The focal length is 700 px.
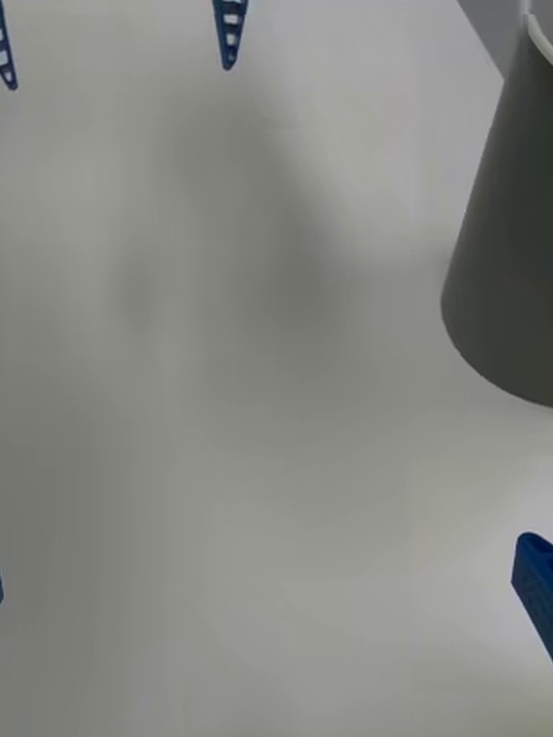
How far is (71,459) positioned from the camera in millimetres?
427

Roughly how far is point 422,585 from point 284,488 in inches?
3.91

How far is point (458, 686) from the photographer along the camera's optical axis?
0.38 meters

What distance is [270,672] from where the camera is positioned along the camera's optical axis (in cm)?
37.1

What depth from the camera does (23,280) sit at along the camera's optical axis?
505 mm

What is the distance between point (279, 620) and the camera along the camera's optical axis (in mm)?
387

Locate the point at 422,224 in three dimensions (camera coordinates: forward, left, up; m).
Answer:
(0.590, -0.123, 0.122)

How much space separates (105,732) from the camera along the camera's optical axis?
1.128ft

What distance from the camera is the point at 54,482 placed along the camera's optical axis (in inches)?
16.42

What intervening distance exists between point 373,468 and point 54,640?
0.21 metres

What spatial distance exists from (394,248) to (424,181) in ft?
0.31

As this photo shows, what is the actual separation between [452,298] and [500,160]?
127 millimetres

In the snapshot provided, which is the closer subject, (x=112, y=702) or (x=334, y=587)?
(x=112, y=702)

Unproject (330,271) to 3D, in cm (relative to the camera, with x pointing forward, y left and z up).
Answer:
(54.7, -4.2, 7.6)

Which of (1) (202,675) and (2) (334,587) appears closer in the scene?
(1) (202,675)

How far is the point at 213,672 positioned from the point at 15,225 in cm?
36.3

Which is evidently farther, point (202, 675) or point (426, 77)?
point (426, 77)

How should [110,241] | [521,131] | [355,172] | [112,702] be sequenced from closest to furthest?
[112,702] < [521,131] < [110,241] < [355,172]

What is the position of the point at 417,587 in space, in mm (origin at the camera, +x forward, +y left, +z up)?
(407, -82, -127)

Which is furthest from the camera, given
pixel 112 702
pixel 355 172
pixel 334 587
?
pixel 355 172

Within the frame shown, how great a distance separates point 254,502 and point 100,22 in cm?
56.2

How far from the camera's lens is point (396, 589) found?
406 millimetres

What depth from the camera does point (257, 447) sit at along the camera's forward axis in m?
0.45
